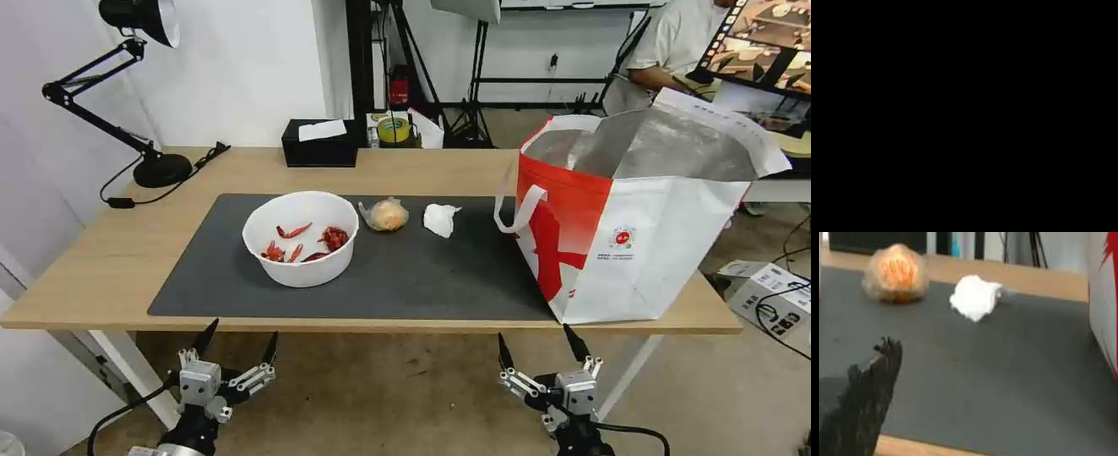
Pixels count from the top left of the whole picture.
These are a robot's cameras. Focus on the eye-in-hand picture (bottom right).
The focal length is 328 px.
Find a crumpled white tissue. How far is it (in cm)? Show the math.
Position in the image: (975, 297)
Edge pixels: (954, 286), (995, 307)
Span in pixels = sqrt((995 - 954)**2 + (307 - 286)**2) = 46 px
Real span ~ 6.9 cm
Depth = focal length * real span / span in pixels = 328 * 6.9 / 46 = 49.2 cm
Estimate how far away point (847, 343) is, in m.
0.361
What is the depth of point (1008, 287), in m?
0.653
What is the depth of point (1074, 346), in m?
0.406
